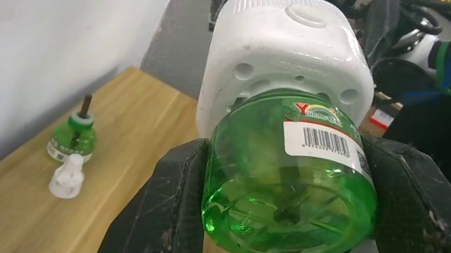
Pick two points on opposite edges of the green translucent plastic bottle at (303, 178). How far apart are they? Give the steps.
True size ≈ 3.9 cm
Endpoints: (207, 167), (373, 187)
Apparent size = √((373 − 207)² + (187 − 167)²) = 167 px
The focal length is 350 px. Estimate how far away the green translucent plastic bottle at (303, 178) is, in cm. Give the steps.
Depth = focal length × true size ÷ apparent size = 350 × 3.9 ÷ 167 = 8.2 cm
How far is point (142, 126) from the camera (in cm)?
46.5
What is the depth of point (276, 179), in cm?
7.3
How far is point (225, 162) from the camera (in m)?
0.081
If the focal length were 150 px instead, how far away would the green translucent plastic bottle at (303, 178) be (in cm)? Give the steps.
Depth = focal length × true size ÷ apparent size = 150 × 3.9 ÷ 167 = 3.5 cm
